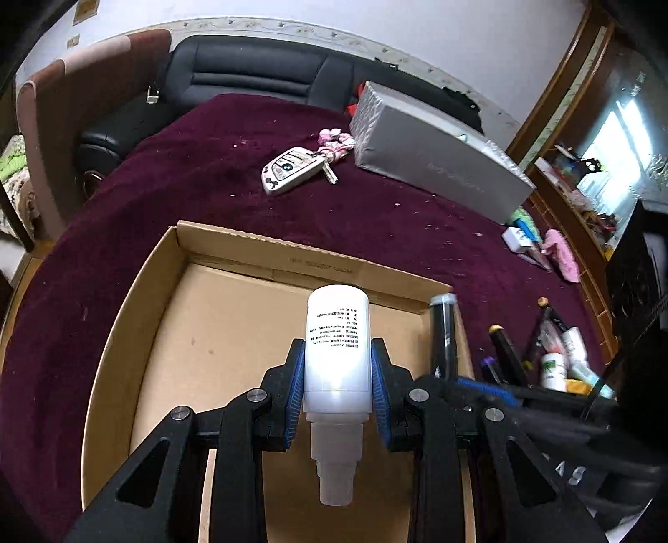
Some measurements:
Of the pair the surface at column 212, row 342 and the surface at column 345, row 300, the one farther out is the surface at column 212, row 342.
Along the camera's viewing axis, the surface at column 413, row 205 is 30.8 centimeters out.
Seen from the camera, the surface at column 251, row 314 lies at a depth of 16.0 centimeters.
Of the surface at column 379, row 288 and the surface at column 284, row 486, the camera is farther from the surface at column 379, row 288.
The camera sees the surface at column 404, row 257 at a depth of 24.5 centimeters.
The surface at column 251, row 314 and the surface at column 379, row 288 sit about 9.1 centimeters from each other.
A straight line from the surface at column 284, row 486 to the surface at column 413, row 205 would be 31.9 centimeters long.
